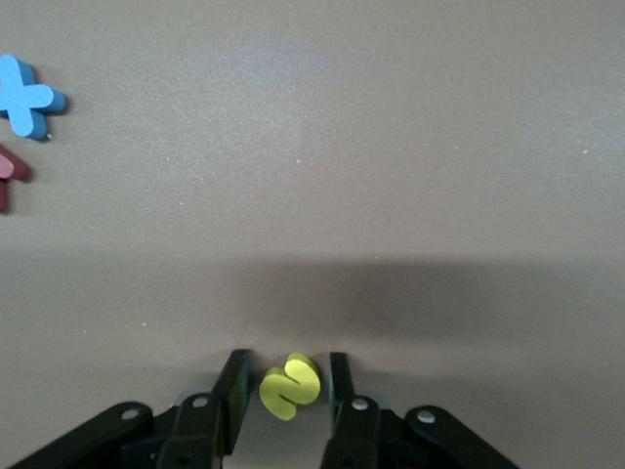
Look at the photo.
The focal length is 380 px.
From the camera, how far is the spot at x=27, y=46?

About 0.150 m from the camera.

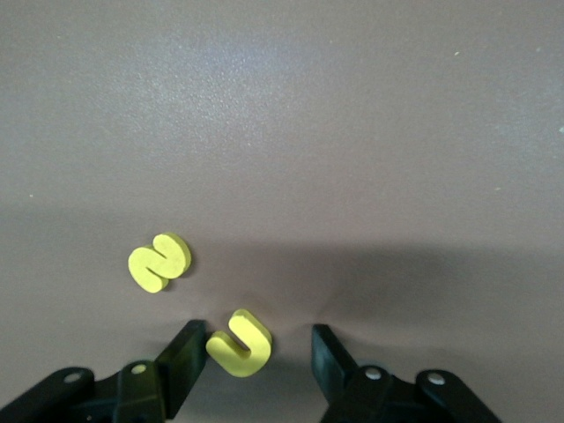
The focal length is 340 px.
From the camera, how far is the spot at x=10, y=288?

About 0.156 m from the camera.

